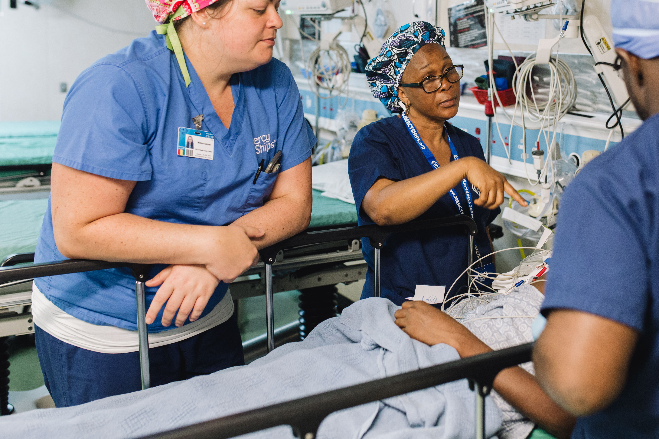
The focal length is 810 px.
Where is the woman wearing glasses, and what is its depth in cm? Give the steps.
Position in the image: (422, 168)
Endpoints: (411, 24), (429, 284)
Span in the image = √((429 - 411)² + (284 - 24)²) = 261 px
Actual span ≈ 66.9 cm
Distance = focal length × actual span / span in the image = 810 × 66.9 / 261 = 207.6 cm
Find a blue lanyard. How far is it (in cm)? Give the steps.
Position in the image: (436, 165)
Endpoints: (404, 114), (474, 219)
Span in the image = √((474 - 404)² + (219 - 114)²) = 126 px
Actual span ≈ 32.7 cm
Distance = focal length × actual span / span in the image = 810 × 32.7 / 126 = 210.2 cm
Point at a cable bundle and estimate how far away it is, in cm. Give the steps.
Position in the image: (484, 278)
Endpoints: (442, 301), (552, 251)
Span in the image = √((552 - 442)² + (301 - 251)²) = 121 px
Actual span ≈ 31.1 cm
Distance = focal length × actual span / span in the image = 810 × 31.1 / 121 = 208.2 cm
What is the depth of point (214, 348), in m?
1.835
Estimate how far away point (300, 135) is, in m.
1.866
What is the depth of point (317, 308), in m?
2.854
